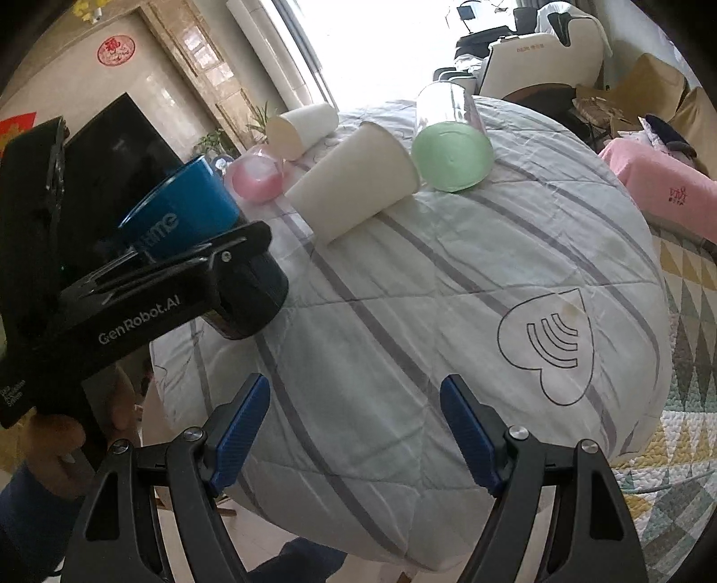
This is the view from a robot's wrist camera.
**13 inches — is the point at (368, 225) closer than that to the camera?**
Yes.

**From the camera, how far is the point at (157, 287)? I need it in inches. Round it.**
3 inches.

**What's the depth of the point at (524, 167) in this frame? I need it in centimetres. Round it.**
19 centimetres.

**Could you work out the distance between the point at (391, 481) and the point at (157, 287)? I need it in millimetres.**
131 millimetres.

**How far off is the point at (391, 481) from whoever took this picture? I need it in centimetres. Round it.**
11 centimetres.

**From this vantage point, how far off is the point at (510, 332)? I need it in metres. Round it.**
0.13 metres.

